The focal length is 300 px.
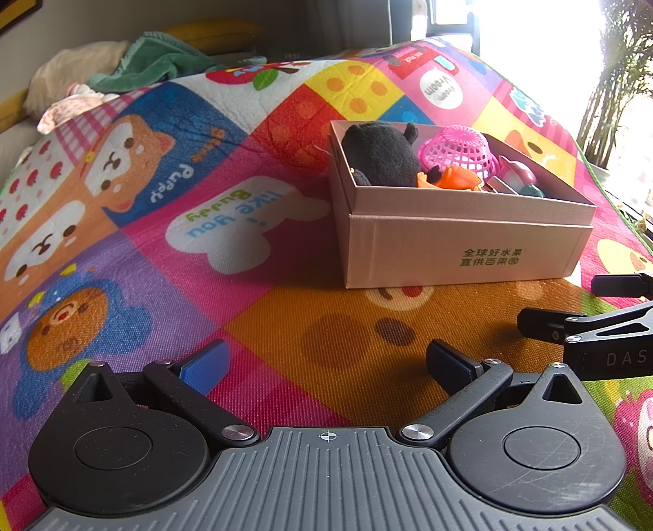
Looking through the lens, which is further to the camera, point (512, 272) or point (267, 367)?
point (512, 272)

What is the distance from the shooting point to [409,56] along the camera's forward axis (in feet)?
1.26

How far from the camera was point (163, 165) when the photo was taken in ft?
1.08

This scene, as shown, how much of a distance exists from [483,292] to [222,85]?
1.263ft

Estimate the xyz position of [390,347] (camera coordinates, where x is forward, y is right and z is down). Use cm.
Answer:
(16.0, 3.4, 4.2)

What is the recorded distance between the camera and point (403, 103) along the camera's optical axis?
36.4cm

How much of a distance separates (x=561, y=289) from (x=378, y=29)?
70.4 cm

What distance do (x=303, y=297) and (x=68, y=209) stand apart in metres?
0.37

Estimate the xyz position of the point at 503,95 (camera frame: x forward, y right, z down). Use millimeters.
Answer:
(445, 339, -336)

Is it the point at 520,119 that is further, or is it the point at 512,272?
the point at 520,119

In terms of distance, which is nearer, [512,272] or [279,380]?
[279,380]

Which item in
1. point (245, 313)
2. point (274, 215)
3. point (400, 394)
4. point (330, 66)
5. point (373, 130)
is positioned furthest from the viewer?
point (330, 66)

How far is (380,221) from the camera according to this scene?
0.16m

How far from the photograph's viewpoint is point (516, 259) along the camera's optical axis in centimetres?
18.6

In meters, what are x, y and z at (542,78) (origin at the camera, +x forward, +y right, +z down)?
(1.565, 1.672, -1.488)

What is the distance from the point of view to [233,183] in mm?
332

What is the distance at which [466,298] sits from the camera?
187mm

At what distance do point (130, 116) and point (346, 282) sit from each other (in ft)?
1.29

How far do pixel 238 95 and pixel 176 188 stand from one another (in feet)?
0.46

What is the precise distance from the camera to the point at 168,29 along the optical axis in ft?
2.02

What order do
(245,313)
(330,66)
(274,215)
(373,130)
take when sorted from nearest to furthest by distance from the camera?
(245,313), (373,130), (274,215), (330,66)

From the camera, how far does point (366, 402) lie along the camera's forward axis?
0.14 metres

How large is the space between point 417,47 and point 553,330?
1.644ft
